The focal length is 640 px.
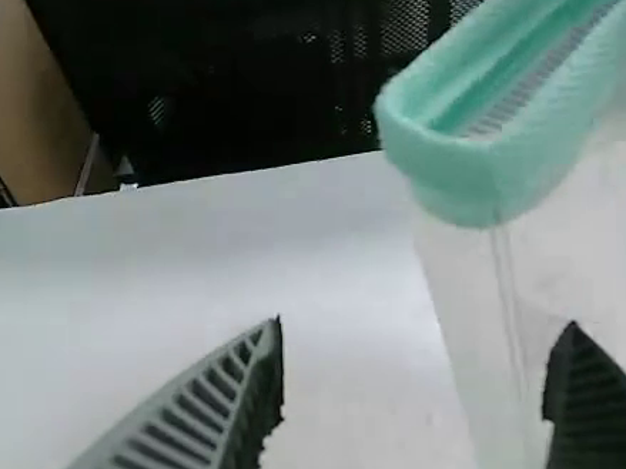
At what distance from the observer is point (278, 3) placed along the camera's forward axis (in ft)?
1.488

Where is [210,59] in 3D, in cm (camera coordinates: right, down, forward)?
(-8.1, -13.8, 50.3)

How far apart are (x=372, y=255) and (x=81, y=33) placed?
280 mm

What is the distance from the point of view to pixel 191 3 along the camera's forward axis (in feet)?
1.473

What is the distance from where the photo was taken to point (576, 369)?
10.9 centimetres

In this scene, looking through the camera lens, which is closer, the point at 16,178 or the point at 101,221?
the point at 101,221

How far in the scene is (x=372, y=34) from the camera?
19.24 inches

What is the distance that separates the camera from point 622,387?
0.104m

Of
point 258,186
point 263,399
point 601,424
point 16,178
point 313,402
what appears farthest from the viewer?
point 16,178

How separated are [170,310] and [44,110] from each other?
105.5cm

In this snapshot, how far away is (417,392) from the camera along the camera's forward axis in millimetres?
315

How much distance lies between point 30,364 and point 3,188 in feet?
2.642

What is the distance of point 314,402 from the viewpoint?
0.317 metres

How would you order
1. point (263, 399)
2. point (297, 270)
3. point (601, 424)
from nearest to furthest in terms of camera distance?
point (601, 424) → point (263, 399) → point (297, 270)

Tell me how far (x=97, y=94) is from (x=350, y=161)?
234mm

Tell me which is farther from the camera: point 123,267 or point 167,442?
point 123,267

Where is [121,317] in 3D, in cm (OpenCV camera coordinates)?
(-11.1, 4.8, 37.8)

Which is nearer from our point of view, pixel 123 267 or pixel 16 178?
pixel 123 267

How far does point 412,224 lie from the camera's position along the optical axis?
1.360 feet

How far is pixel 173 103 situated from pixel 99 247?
170 mm

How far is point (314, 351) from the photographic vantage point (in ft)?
1.122

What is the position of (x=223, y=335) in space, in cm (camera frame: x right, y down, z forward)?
(-5.0, 5.6, 35.9)

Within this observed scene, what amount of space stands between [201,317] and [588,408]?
29.1 centimetres
